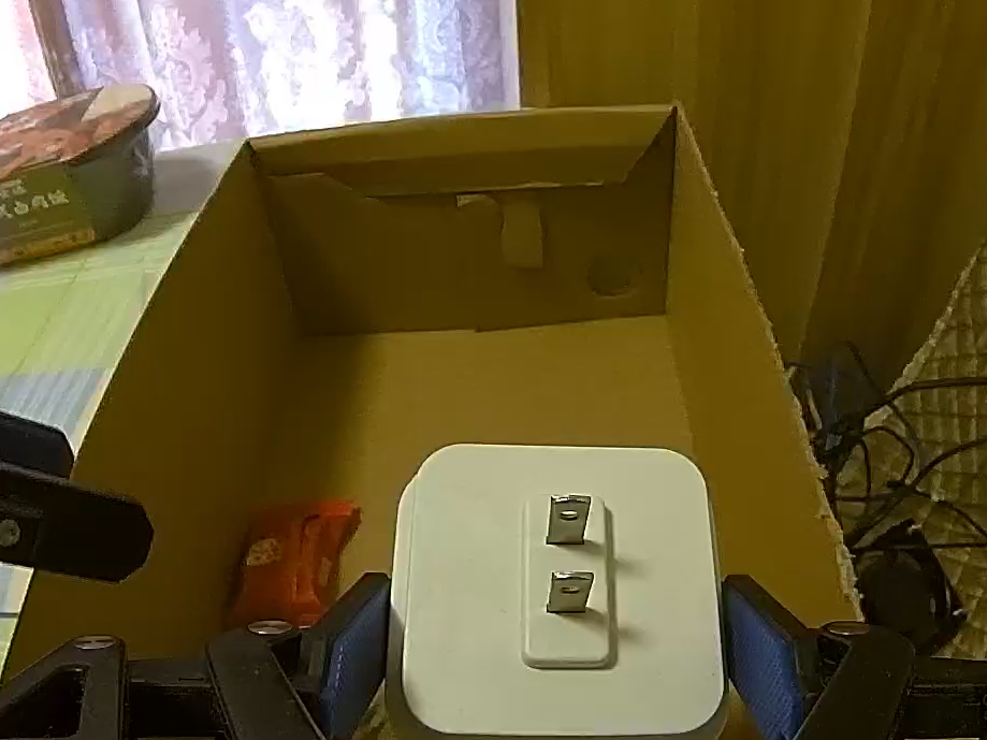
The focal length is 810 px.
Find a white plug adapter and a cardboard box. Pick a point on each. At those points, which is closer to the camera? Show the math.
White plug adapter: at (556, 578), depth ≈ 11.8 cm
Cardboard box: at (372, 298), depth ≈ 42.1 cm
Compare the depths: 11.8 < 42.1
Answer: white plug adapter
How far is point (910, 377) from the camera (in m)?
0.787
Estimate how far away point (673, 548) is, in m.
0.129
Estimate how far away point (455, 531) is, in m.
0.128
